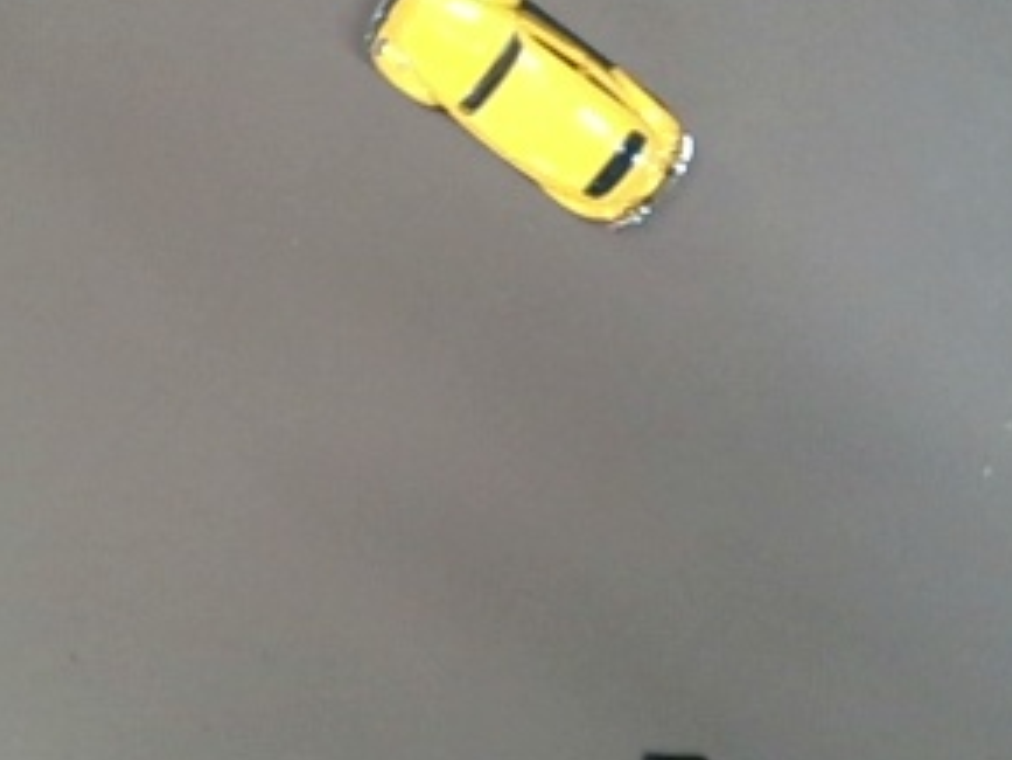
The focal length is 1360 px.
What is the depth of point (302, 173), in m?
0.47
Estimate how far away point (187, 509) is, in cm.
51.0
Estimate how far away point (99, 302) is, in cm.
49.0
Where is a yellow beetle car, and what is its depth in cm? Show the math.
Pixel: (460, 40)
Endpoints: (487, 146), (571, 34)
Apparent span = √((571 − 487)² + (146 − 34)²) = 140 px
Real span ≈ 4.4 cm
Depth = focal length × real span / apparent span = 1360 × 4.4 / 140 = 42.7 cm
